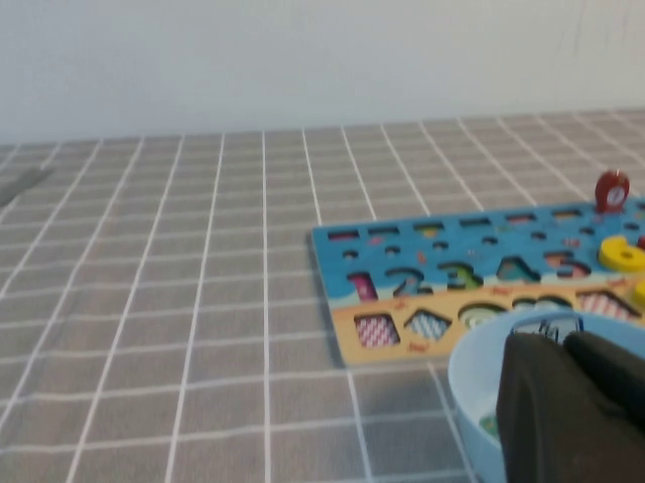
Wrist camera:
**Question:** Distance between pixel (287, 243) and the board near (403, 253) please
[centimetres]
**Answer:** 9.6 centimetres

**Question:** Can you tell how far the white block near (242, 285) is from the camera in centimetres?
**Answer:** This photo doesn't show any white block.

